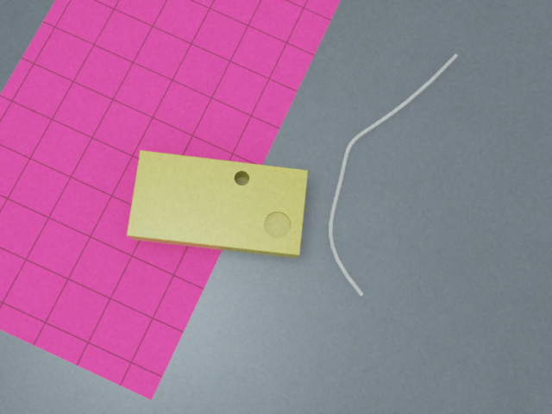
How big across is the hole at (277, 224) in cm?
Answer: Roughly 1.9cm.
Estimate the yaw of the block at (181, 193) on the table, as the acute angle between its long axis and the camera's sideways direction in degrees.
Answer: Roughly 6 degrees.
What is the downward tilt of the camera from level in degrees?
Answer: Roughly 79 degrees.
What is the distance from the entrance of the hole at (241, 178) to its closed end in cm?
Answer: Roughly 2.0cm.
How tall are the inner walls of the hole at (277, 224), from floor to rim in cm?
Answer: Roughly 0.4cm.
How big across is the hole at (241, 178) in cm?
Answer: Roughly 1.1cm.
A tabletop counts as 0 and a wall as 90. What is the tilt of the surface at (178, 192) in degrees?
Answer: Roughly 0 degrees.
